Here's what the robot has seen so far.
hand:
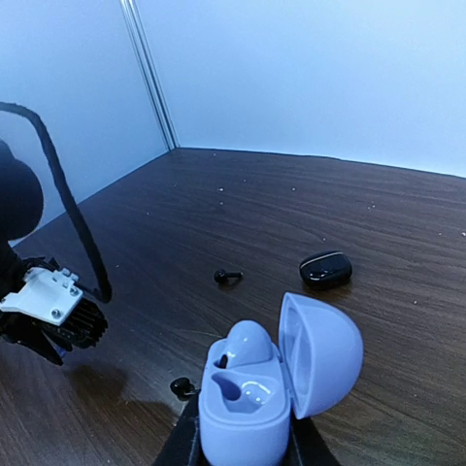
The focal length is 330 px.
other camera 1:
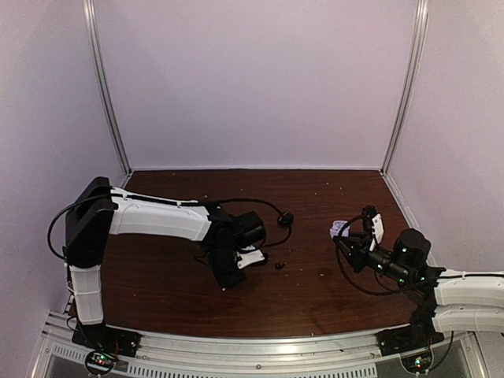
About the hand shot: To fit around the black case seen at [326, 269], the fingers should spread 54 mm.
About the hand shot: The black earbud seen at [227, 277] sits 379 mm from the camera.
